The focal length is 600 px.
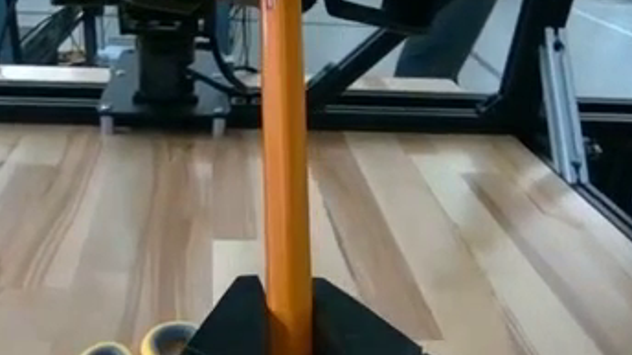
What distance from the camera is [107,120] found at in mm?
551

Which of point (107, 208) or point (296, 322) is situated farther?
point (107, 208)

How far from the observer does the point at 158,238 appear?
407 millimetres

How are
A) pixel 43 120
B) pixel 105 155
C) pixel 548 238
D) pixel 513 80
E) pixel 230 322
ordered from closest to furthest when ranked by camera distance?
1. pixel 230 322
2. pixel 548 238
3. pixel 105 155
4. pixel 43 120
5. pixel 513 80

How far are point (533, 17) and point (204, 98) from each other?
323mm

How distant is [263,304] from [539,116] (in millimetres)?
593

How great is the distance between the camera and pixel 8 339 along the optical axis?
303mm

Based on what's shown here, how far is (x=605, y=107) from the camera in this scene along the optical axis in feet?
2.271

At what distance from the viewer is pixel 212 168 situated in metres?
0.515

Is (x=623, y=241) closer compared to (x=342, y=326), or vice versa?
(x=342, y=326)

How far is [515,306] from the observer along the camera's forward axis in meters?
0.385

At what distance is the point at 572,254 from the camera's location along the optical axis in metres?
0.449

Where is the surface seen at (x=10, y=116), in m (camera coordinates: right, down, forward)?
(-0.299, -0.060, 0.553)

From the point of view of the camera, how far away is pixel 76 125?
1.861ft

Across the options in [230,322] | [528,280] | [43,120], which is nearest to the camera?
[230,322]

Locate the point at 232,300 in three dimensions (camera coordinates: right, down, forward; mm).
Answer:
(-13, 19, 91)

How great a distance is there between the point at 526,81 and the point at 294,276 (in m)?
0.581

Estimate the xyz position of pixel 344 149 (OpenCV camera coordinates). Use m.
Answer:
(0.025, -0.026, 0.576)

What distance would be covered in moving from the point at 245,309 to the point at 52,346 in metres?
0.262

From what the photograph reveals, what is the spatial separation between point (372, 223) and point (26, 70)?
17.80 inches

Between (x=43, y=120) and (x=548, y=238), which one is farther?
(x=43, y=120)

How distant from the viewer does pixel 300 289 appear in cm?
8.9
